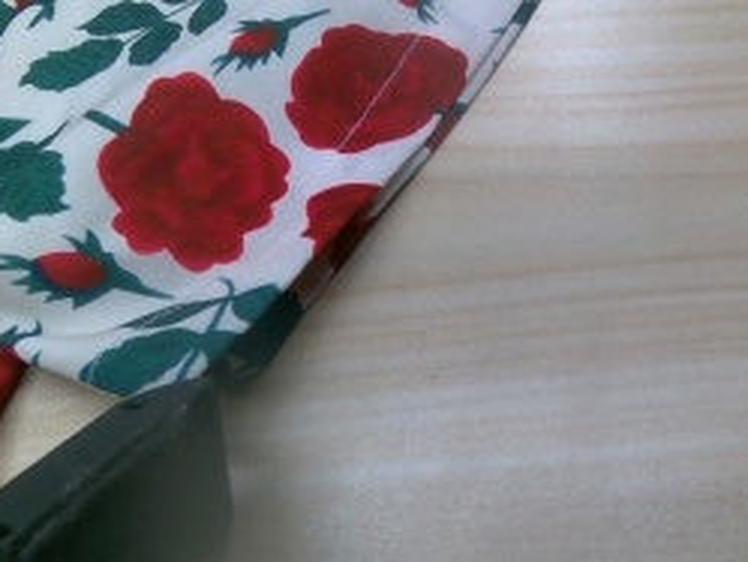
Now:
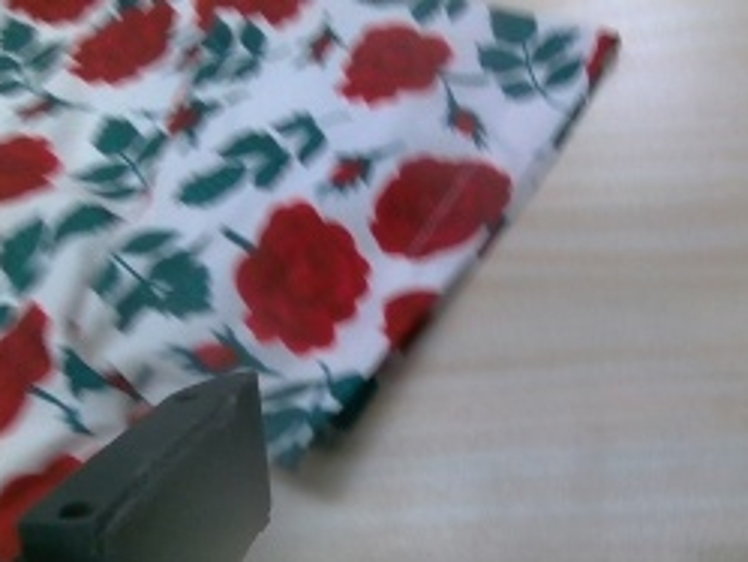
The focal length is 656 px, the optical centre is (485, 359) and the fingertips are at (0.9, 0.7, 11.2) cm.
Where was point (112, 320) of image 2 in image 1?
out of view
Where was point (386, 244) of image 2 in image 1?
[307, 132]
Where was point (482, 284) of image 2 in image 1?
[432, 178]
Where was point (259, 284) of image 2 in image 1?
[136, 176]
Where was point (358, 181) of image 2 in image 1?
[271, 55]
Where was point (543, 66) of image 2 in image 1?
out of view
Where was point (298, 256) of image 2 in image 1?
[191, 143]
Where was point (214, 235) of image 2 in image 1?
[73, 120]
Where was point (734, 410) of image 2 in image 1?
out of view
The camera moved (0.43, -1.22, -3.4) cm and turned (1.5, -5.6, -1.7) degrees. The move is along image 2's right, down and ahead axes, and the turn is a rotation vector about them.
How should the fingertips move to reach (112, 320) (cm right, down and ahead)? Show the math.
In image 1: out of view, so can't triangulate
Depth: about 15.2 cm
Right of the camera = (x - centre x) * depth / focal length = (112 - 485) * 15.2 / 656 = -8.6 cm
Down from the camera = (y - centre y) * depth / focal length = (320 - 359) * 15.2 / 656 = -0.9 cm
Offset = (right, down, depth) - fingertips = (-8.6, -0.9, 15.2) - (0.9, 0.7, 11.2) = (-9.5, -1.6, 4.0) cm
Between the fingers? no
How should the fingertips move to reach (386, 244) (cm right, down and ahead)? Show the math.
In image 1: (307, 132)
Lens distortion: small
Corrected for the turn = (307, 132) rotated by (-1.5, 5.6, 1.7) degrees = (382, 151)
Disparity in y = 151 - 244 = -93 px
Pixels from centre = 151 - 359 = -208 px
Depth = (focal length * move down - pixels from centre * move ahead) / disparity = (656 * (-1.22) - (-208) * (-3.4)) / (-93) = (-800.32 - 707.2) / (-93) = -1507.52 / (-93) = 16.2 cm
Right of the camera = (x - centre x) * depth / focal length = (386 - 485) * 16.2 / 656 = -2.4 cm
Down from the camera = (y - centre y) * depth / focal length = (244 - 359) * 16.2 / 656 = -2.8 cm
Offset = (right, down, depth) - fingertips = (-2.4, -2.8, 16.2) - (0.9, 0.7, 11.2) = (-3.3, -3.5, 5.0) cm
Between the fingers? no
